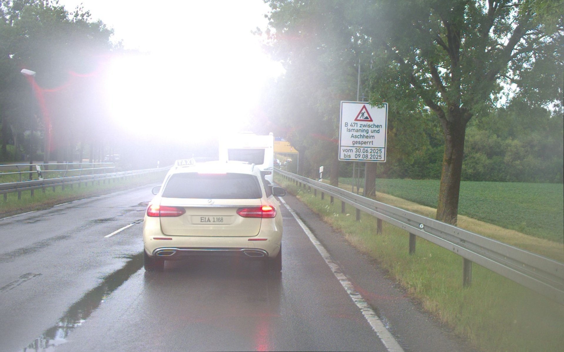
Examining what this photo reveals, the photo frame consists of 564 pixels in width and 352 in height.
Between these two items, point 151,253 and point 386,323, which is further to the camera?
point 151,253

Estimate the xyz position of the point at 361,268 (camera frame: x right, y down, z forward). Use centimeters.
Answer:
(113, 134, 1410)

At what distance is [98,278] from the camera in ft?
42.2

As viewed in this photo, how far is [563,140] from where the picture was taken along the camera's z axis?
24885 millimetres

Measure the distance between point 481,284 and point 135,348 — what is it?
16.9 feet

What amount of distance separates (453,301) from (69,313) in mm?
3869

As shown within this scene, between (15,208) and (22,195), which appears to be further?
(22,195)

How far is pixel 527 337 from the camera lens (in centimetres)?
749

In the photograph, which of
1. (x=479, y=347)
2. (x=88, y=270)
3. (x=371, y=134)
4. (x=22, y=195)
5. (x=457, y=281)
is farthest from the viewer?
(x=371, y=134)

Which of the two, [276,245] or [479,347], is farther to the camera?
[276,245]

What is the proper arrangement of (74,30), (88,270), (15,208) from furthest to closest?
(74,30) > (15,208) > (88,270)

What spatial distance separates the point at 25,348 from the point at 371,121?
3475cm

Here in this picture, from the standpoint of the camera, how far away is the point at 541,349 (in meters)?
7.48

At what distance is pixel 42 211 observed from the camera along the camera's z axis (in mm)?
28789

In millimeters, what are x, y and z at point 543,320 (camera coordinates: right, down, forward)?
(2429, 1354, 9279)

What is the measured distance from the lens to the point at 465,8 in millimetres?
23566

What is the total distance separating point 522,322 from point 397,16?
52.7ft

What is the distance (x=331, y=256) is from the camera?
16.0 m

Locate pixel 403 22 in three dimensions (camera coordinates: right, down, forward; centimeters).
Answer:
(296, -358, 2417)

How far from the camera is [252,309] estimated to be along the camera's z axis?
33.7ft

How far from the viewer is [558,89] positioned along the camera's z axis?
23.5m

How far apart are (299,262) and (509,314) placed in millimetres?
5782

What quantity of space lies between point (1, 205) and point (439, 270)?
19.2m
